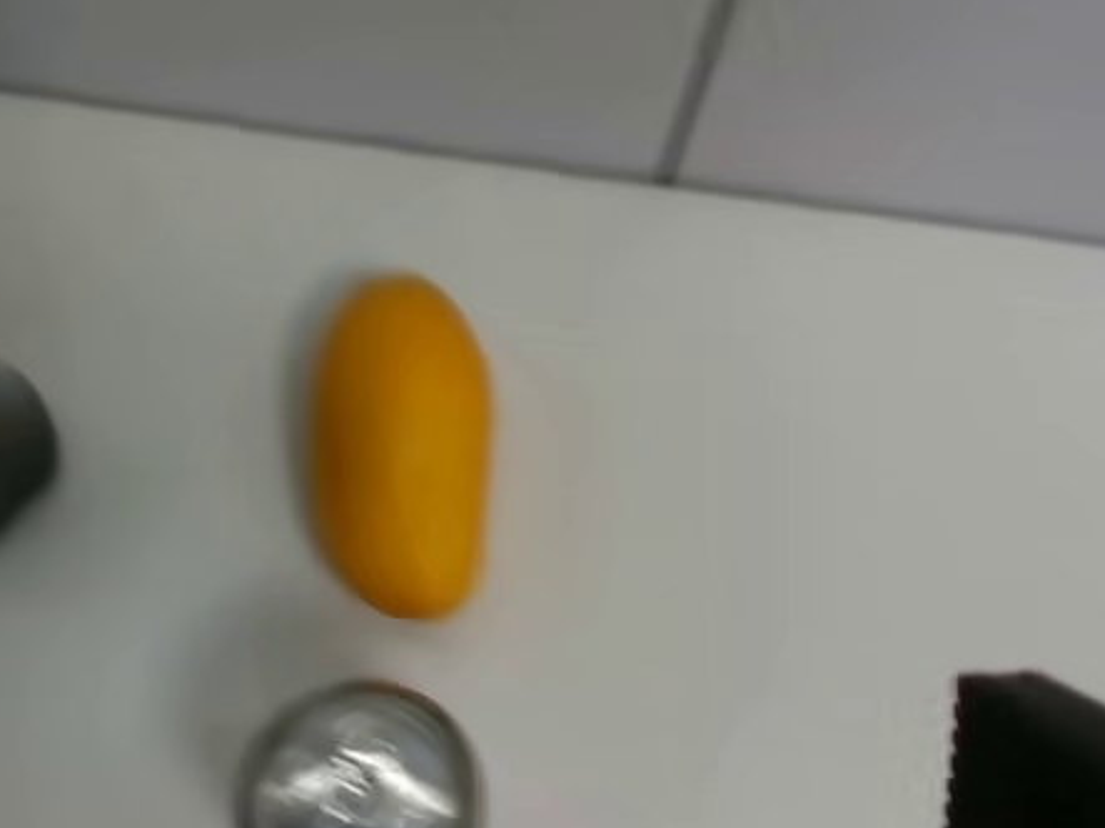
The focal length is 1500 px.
1. Wider than 1 inch? I mean the mango at x=400, y=440.
A: Yes
B: No
A
2. For this image, determine the depth of the mango at x=400, y=440.
A: 19 inches
B: 9 inches
A
